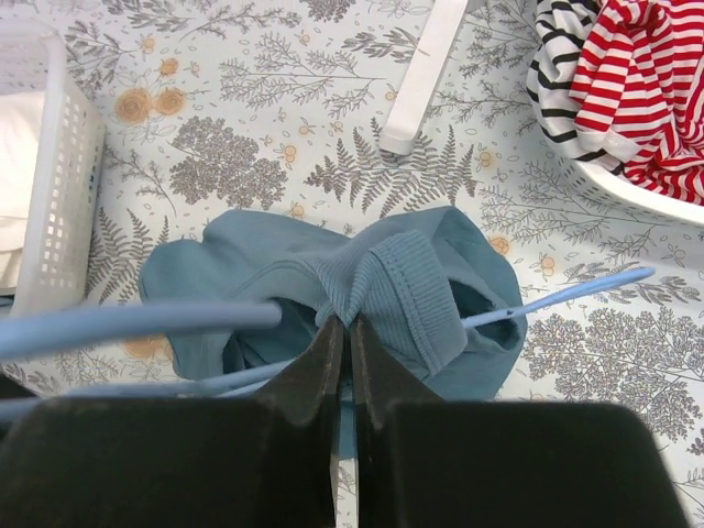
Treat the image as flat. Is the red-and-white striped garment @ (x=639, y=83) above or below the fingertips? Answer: above
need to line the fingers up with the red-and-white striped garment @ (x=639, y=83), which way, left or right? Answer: right
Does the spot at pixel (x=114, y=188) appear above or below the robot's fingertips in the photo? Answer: above
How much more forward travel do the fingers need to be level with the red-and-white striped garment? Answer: 16.9 centimetres
